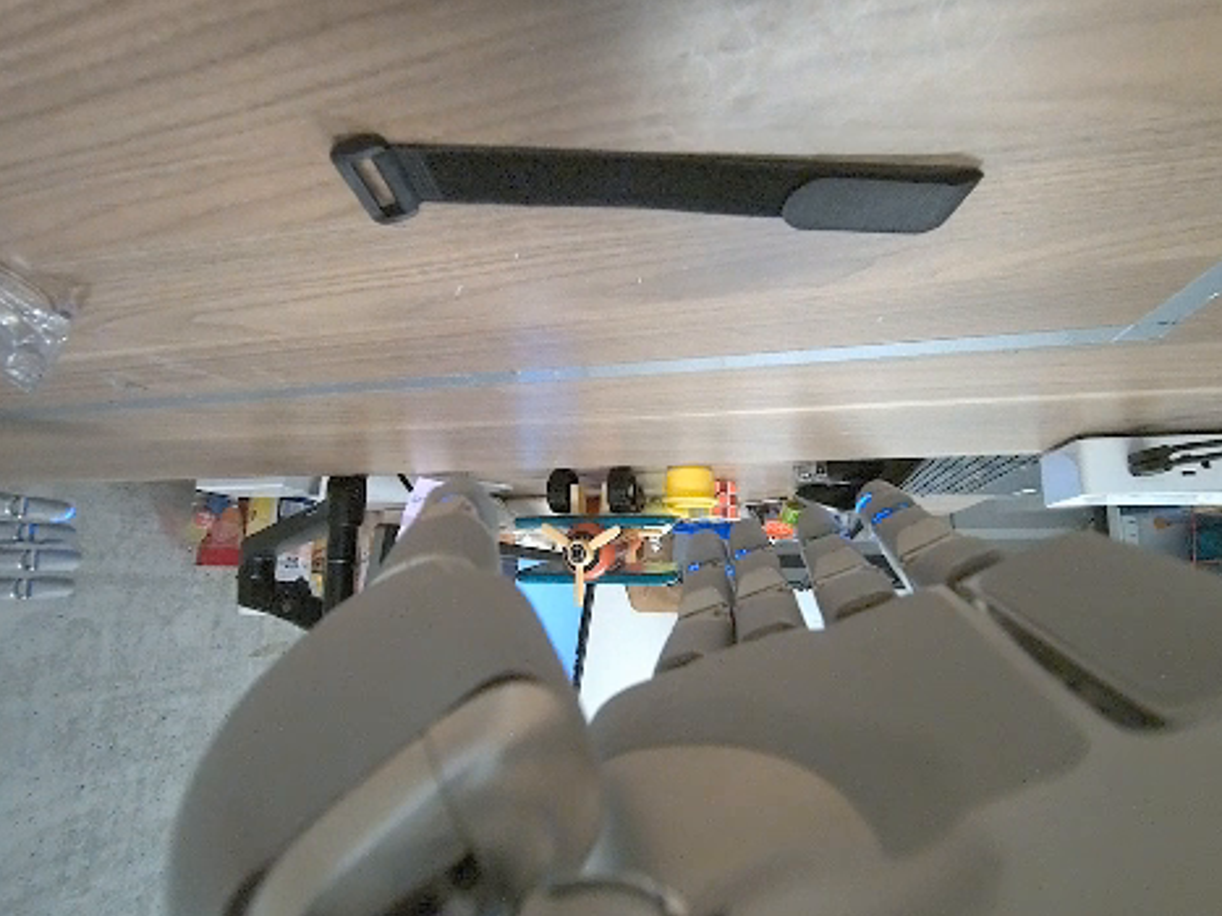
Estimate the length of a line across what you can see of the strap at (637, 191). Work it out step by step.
True size ≈ 19.9 cm
Edge pixels: (345, 176), (956, 209)
Size in pixels = √((956 - 345)² + (209 - 176)²) = 612 px
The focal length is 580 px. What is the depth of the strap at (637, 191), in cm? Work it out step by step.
Distance from the camera = focal length × true size / size in pixels = 580 × 19.9 / 612 = 18.9 cm
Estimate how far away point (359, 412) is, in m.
0.45
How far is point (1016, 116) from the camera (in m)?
0.16
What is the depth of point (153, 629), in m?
1.04
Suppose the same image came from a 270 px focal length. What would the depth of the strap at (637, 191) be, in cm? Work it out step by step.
Distance from the camera = focal length × true size / size in pixels = 270 × 19.9 / 612 = 8.8 cm
